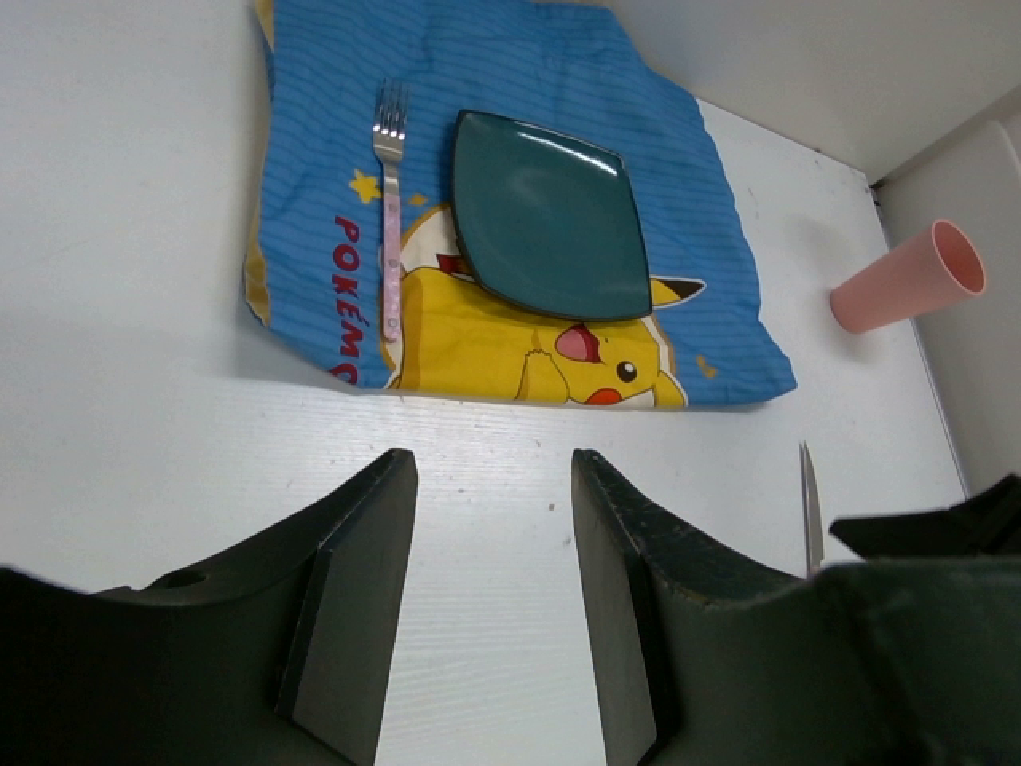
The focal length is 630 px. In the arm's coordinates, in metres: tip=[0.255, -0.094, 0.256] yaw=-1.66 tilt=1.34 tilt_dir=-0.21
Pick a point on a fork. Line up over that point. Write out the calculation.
Fork: pixel (391, 102)
Spot straight below the gripper: (300, 583)
Gap right in the picture ≈ 0.015 m
Gap up in the picture ≈ 0.355 m
Picture right, in the arm's axes = (cos(yaw), sin(yaw)) = (cos(-1.66), sin(-1.66)) = (-0.089, -0.996)
Picture up, in the arm's axes = (-sin(yaw), cos(yaw)) = (0.996, -0.089)
Move = gap right · picture right + gap up · picture up = 0.015 · (-0.089, -0.996) + 0.355 · (0.996, -0.089) = (0.352, -0.047) m
Goal = tip + move = (0.255, -0.094) + (0.352, -0.047) = (0.607, -0.141) m
Distance to move = √(0.352² + (-0.047)²) = 0.355 m
Lined up before the move (within 0.02 m)? 0.355 ≥ 0.02, so no
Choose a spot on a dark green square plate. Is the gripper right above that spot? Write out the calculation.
Dark green square plate: pixel (547, 227)
Spot straight below the gripper: (300, 583)
Gap right in the picture ≈ 0.153 m
Gap up in the picture ≈ 0.285 m
Picture right, in the arm's axes = (cos(yaw), sin(yaw)) = (cos(-1.66), sin(-1.66)) = (-0.089, -0.996)
Picture up, in the arm's axes = (-sin(yaw), cos(yaw)) = (0.996, -0.089)
Move = gap right · picture right + gap up · picture up = 0.153 · (-0.089, -0.996) + 0.285 · (0.996, -0.089) = (0.270, -0.178) m
Goal = tip + move = (0.255, -0.094) + (0.270, -0.178) = (0.525, -0.272) m
Distance to move = √(0.270² + (-0.178)²) = 0.323 m
Lined up (within 0.02 m)? 0.323 ≥ 0.02, so no
